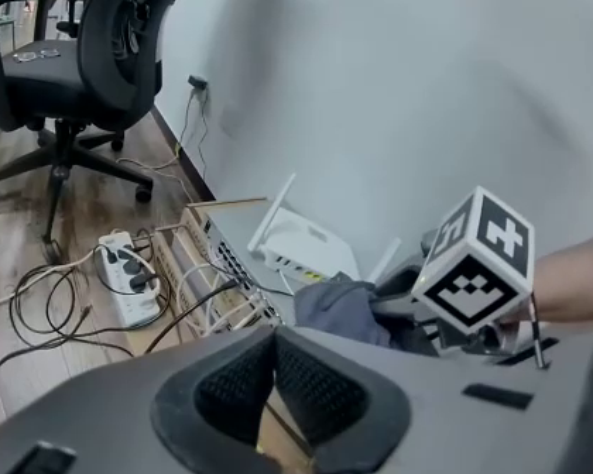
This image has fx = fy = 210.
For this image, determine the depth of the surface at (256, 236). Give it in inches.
Approx. 11.4 in.
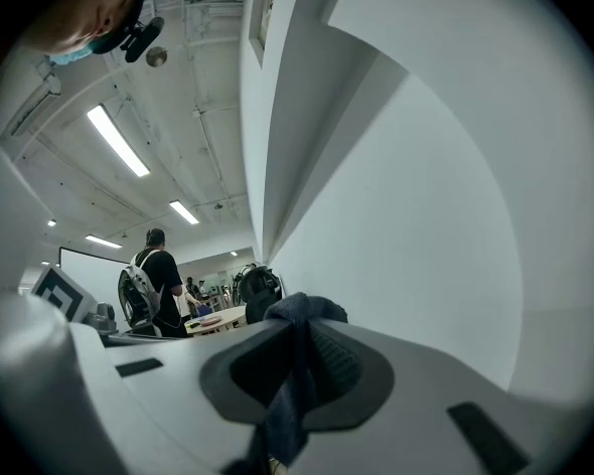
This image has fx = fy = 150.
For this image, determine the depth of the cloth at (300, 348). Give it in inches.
Approx. 3.8 in.
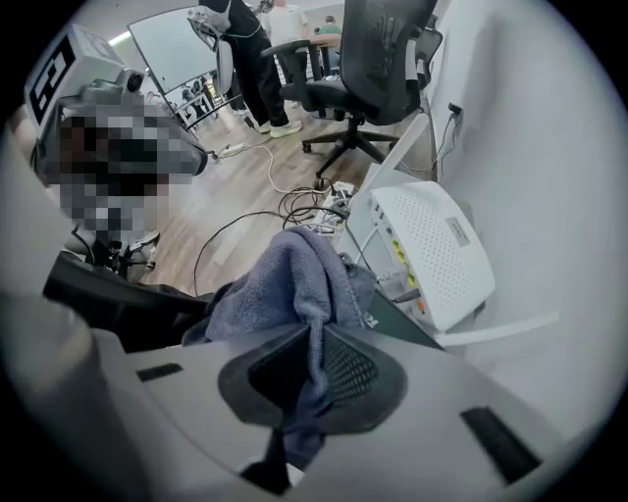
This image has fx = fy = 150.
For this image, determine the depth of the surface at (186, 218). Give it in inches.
Approx. 34.9 in.
